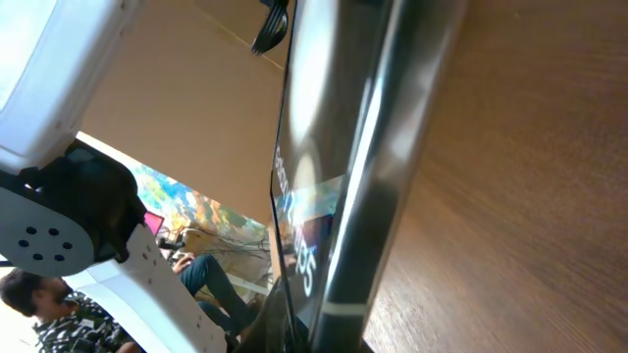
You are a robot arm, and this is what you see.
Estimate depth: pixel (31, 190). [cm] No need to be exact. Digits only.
22

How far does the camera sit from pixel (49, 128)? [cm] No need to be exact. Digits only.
21

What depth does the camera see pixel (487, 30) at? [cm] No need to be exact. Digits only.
50

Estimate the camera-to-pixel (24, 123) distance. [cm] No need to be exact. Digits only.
20

